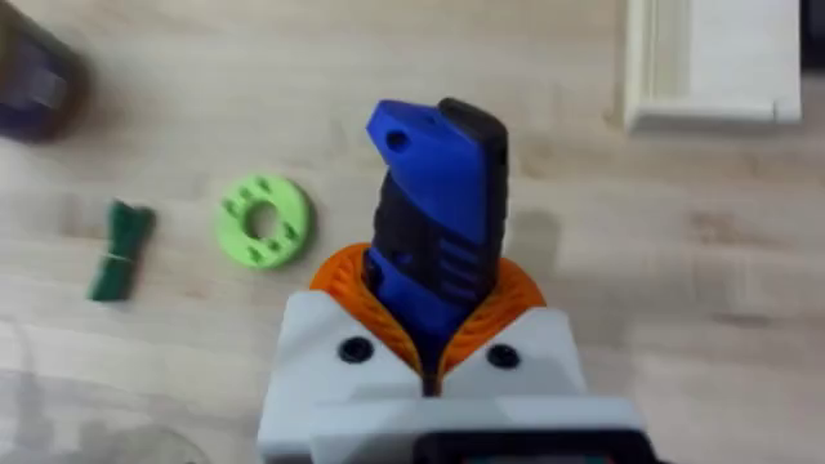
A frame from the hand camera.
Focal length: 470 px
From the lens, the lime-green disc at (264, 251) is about 42.8 cm away.
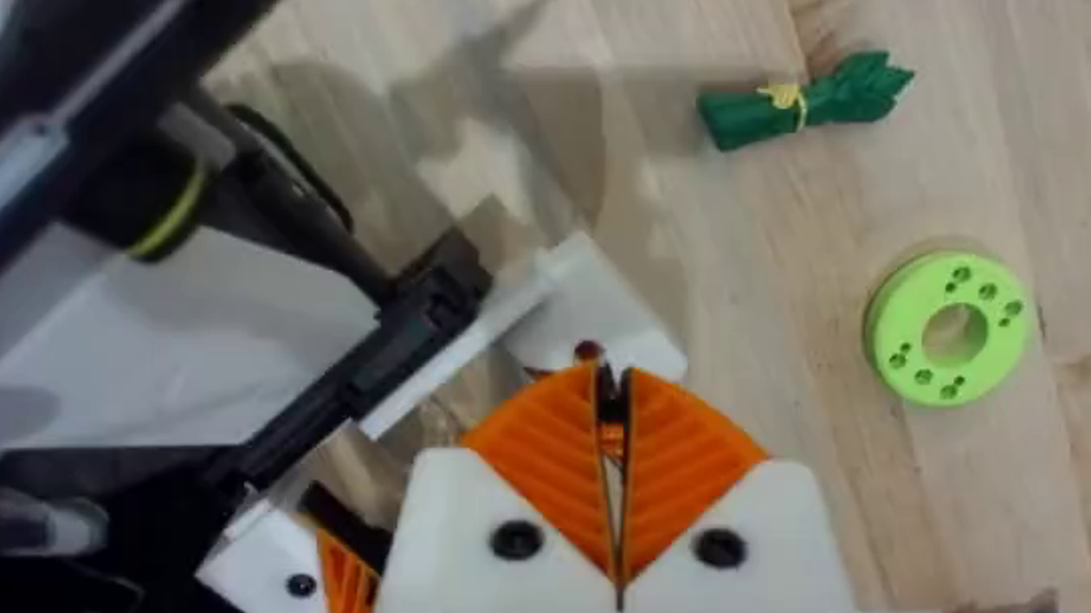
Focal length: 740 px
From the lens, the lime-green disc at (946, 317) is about 42.4 cm away.
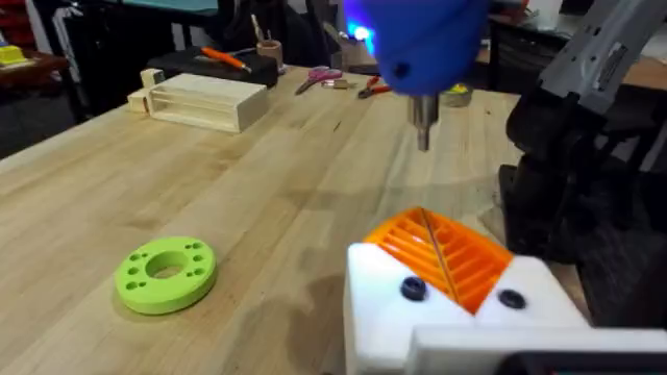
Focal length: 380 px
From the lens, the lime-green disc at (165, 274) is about 37.1 cm away.
